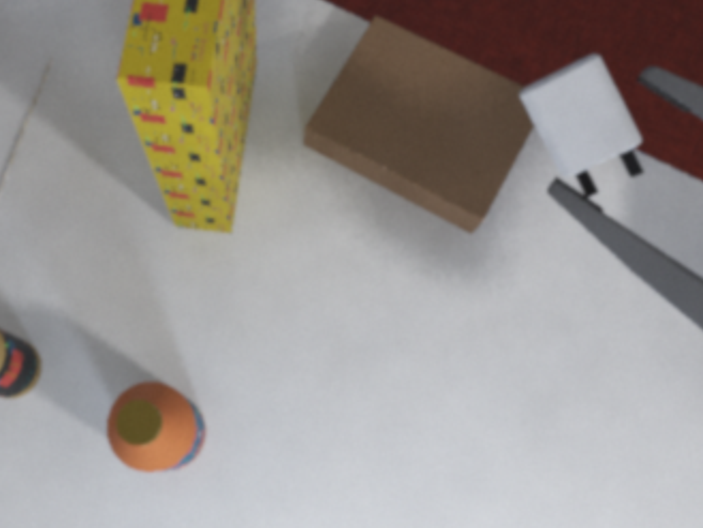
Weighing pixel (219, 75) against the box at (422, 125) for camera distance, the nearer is pixel (219, 75).
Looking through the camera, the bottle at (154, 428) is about 0.502 meters away.
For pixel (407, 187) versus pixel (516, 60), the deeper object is pixel (516, 60).
